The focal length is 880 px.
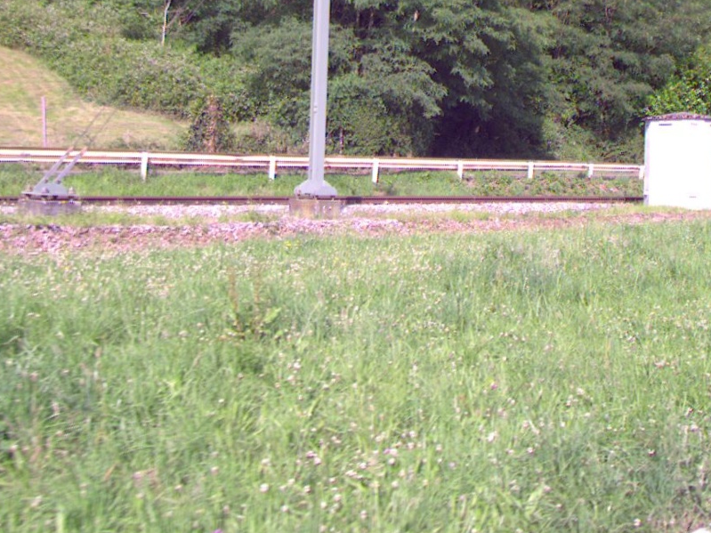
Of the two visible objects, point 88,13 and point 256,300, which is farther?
point 88,13

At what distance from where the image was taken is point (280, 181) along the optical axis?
2434 centimetres

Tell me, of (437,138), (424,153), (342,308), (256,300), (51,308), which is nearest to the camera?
(51,308)

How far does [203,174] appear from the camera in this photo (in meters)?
23.1

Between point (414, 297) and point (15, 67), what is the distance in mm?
32022

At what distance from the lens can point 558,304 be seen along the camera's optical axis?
25.5ft

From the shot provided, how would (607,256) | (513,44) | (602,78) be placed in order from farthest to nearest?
(602,78) > (513,44) > (607,256)

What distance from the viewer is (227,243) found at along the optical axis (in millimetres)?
10656

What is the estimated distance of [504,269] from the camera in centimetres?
911

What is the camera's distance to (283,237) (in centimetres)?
1144

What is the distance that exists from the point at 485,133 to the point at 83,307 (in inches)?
1431

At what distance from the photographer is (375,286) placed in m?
8.23

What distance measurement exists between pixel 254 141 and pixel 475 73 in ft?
28.9

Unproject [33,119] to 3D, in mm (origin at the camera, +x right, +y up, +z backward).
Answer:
(-10994, 4813, -29621)

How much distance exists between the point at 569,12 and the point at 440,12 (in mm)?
15903

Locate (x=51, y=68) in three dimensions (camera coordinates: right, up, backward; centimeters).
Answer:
(-1285, 799, -3637)

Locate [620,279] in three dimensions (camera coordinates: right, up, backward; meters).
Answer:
(2.74, -0.12, -9.27)

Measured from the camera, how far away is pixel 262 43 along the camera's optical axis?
31710 millimetres

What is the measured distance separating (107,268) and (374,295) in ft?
8.16

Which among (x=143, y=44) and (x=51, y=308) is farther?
(x=143, y=44)

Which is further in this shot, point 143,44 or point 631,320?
point 143,44

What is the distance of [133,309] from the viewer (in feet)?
20.8

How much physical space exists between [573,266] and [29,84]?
28967mm
